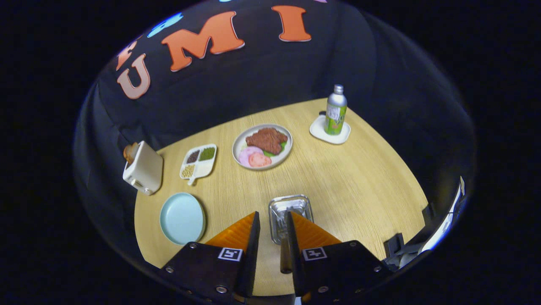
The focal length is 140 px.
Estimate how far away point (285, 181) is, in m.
0.369
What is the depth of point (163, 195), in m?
0.415
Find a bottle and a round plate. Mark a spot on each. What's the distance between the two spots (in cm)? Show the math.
Bottle: pixel (337, 101), depth ≈ 30.5 cm
Round plate: pixel (239, 144), depth ≈ 48.6 cm
Offset in the image plane ≈ 31.0 cm
Depth offset = 48.6 - 30.5 = 18.1 cm
Total distance = sqrt(offset in the image plane^2 + depth offset^2) = sqrt(31.0^2 + 18.1^2) = 35.9 cm
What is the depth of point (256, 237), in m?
0.097
